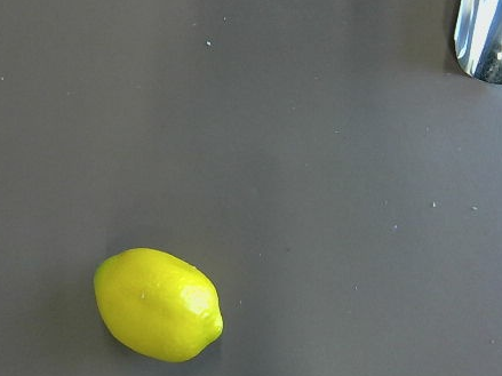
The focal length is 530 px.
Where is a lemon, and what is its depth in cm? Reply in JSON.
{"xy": [156, 302], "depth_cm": 33.0}
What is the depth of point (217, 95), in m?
0.399
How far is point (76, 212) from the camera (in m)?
0.397
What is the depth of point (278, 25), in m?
0.401
